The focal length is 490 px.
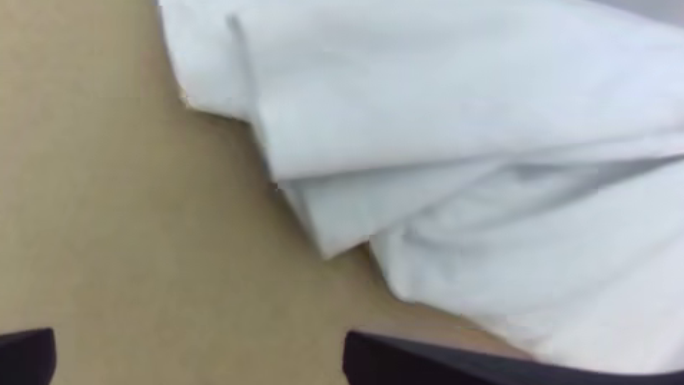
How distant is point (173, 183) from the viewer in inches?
9.49

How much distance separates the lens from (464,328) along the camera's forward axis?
0.334 metres

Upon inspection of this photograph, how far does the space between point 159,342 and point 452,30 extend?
8.50 inches

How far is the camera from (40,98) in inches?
8.27

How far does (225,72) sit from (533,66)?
6.44 inches

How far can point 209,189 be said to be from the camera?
25.1 centimetres

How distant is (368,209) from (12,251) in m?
0.176

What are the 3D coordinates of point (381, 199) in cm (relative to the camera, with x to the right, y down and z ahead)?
(2.0, 0.3, 24.7)

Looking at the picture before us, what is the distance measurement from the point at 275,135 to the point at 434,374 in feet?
0.549

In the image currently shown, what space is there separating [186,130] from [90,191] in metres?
0.060

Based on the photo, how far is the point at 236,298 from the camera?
0.823 feet

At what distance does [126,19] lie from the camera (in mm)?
240

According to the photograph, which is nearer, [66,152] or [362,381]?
[362,381]

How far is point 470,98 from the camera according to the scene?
0.237 meters

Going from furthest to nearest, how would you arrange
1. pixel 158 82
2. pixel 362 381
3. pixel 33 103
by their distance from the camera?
pixel 158 82
pixel 33 103
pixel 362 381

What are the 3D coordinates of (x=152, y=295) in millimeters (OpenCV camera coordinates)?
(-92, 51, 227)

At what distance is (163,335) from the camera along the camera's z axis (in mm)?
227

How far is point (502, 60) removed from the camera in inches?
9.48

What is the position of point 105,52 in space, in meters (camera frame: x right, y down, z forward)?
(-0.121, -0.076, 0.231)

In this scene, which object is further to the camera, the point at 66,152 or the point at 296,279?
the point at 296,279

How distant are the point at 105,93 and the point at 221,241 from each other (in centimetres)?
9.8

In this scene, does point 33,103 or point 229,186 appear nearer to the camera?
point 33,103

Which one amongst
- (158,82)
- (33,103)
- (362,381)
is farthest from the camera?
(158,82)
